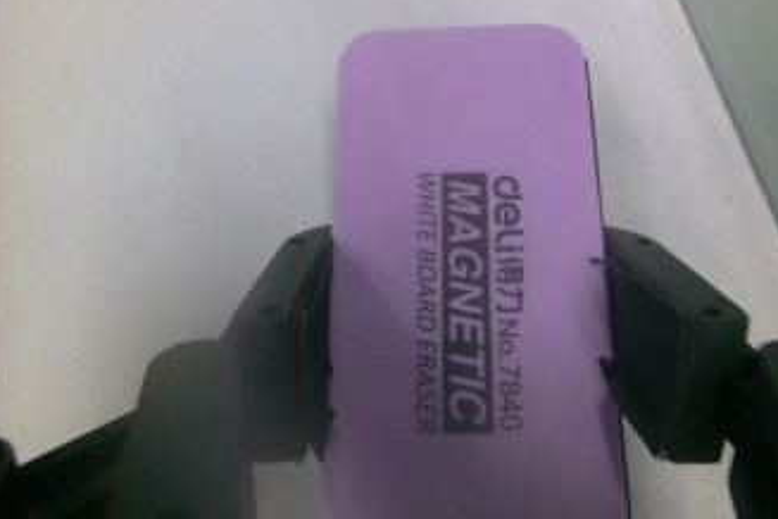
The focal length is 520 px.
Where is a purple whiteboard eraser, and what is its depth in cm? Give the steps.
Location: (477, 432)
Endpoints: (334, 272), (603, 272)
Span in the image = 603 - 334 = 269 px
Real span ≈ 4.2 cm
Distance = focal length * real span / span in the image = 520 * 4.2 / 269 = 8.1 cm
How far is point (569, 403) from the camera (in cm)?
7.5
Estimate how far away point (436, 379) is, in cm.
7.7
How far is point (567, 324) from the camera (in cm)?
7.8
